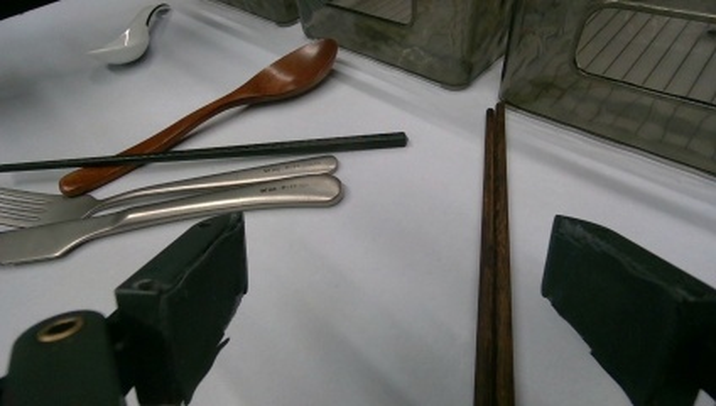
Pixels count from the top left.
Guess how far the point at column 63, row 137 is from the lens.
[A] 44.5cm
[B] 24.6cm
[C] 80.4cm
[D] 145.1cm
B
dist the point at column 63, row 137 to the point at column 417, row 369?
[A] 18.3cm
[B] 27.1cm
[C] 12.4cm
B
Need depth of the point at column 517, row 110 from the camera.
[A] 20.0cm
[B] 32.6cm
A
What's the distance from my viewpoint to the point at column 81, row 71?
[A] 13.6cm
[B] 30.8cm
[C] 20.5cm
[D] 46.5cm
B
